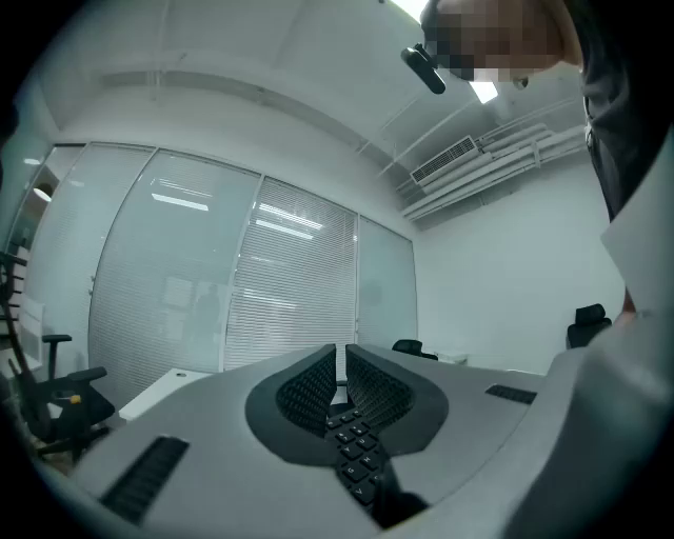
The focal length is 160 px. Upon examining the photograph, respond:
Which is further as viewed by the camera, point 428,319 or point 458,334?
point 428,319

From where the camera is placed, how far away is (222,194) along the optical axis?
974 mm

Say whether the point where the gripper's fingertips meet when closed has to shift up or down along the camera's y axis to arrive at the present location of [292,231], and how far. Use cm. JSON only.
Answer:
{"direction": "up", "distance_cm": 35.8}

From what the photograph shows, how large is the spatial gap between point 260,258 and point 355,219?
1021mm

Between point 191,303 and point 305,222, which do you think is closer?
point 191,303

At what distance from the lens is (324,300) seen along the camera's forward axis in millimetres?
1255

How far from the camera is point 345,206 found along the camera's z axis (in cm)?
155.7

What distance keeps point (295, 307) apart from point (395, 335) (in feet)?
3.701

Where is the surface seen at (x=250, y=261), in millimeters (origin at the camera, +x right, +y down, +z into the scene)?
(-605, -51, 1016)

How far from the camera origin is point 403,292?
1.790m

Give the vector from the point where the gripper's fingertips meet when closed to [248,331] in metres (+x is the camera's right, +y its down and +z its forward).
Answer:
(-0.594, 0.354, 0.810)

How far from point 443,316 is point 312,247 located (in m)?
1.693

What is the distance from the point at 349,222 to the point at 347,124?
3.883 feet

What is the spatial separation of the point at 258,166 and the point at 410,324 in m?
2.272

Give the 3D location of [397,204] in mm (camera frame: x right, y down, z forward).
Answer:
(858, -925, 2113)

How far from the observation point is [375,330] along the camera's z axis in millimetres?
1455

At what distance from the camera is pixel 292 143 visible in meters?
1.373

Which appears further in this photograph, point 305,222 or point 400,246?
point 400,246

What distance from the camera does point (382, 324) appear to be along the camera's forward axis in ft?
4.985

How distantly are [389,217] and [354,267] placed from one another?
3.076ft

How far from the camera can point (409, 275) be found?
192.0cm

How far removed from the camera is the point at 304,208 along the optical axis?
132.8 cm

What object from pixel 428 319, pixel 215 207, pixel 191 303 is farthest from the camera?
pixel 428 319

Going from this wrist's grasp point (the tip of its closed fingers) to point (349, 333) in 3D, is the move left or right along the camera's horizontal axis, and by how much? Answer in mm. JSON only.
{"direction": "right", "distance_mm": 89}

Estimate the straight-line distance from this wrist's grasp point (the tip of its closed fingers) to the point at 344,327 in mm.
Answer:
1269

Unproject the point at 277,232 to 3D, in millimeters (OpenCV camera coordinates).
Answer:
(-464, -284, 1162)

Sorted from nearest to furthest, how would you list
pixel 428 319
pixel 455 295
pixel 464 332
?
pixel 464 332
pixel 455 295
pixel 428 319
